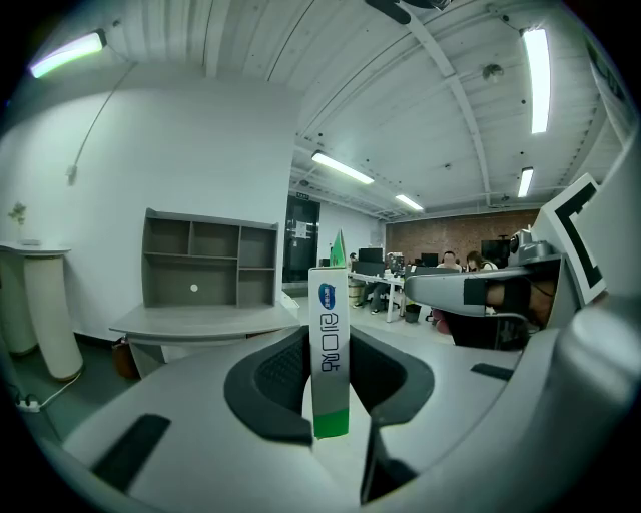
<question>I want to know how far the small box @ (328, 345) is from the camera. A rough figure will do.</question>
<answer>About 9 cm</answer>
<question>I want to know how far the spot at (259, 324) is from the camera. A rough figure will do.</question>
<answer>About 73 cm</answer>
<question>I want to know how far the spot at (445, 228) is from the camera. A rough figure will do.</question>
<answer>About 387 cm</answer>
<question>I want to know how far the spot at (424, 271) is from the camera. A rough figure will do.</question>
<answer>About 192 cm</answer>
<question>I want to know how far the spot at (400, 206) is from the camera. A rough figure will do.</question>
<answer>About 434 cm</answer>
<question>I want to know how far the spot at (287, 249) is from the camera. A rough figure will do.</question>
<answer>About 391 cm</answer>
